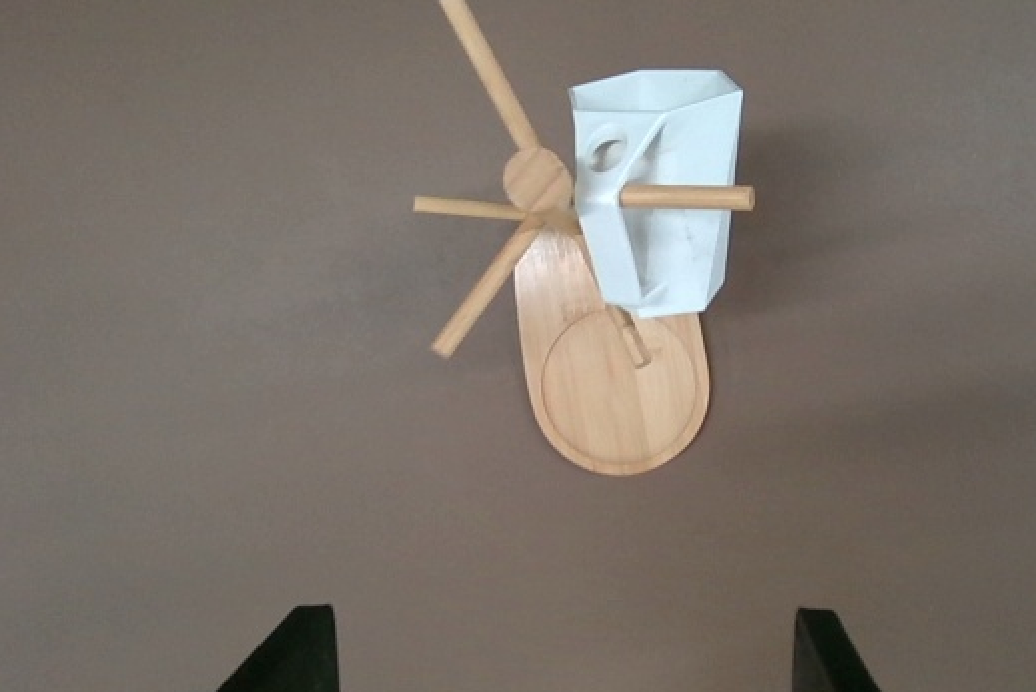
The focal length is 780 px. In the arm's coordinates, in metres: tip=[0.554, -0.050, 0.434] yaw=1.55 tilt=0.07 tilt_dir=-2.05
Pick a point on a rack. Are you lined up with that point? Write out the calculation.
Rack: at (622, 400)
Going straight down, the gripper lands at: (634, 409)
Offset right in the image ~ -0.010 m
Offset up in the image ~ 0.007 m
Image right, in the arm's axes = (cos(yaw), sin(yaw)) = (cos(1.55), sin(1.55)) = (0.021, 1.000)
Image up, in the arm's axes = (-sin(yaw), cos(yaw)) = (-1.000, 0.021)
Move = offset right * image right + offset up * image up = -0.010 * (0.021, 1.000) + 0.007 * (-1.000, 0.021) = (-0.007, -0.010) m
Target = tip + move = (0.554, -0.050) + (-0.007, -0.010) = (0.547, -0.060) m
Distance to move = sqrt((-0.007)**2 + (-0.010)**2) = 0.012 m
Lined up (within 0.02 m)? 0.012 < 0.02, so yes
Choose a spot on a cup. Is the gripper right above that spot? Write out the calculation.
Cup: at (684, 133)
Going straight down, the gripper lands at: (634, 409)
Offset right in the image ~ 0.031 m
Offset up in the image ~ 0.146 m
Image right, in the arm's axes = (cos(yaw), sin(yaw)) = (cos(1.55), sin(1.55)) = (0.021, 1.000)
Image up, in the arm's axes = (-sin(yaw), cos(yaw)) = (-1.000, 0.021)
Move = offset right * image right + offset up * image up = 0.031 * (0.021, 1.000) + 0.146 * (-1.000, 0.021) = (-0.145, 0.034) m
Target = tip + move = (0.554, -0.050) + (-0.145, 0.034) = (0.409, -0.016) m
Distance to move = sqrt((-0.145)**2 + 0.034**2) = 0.149 m
Lined up (within 0.02 m)? 0.149 >= 0.02, so no
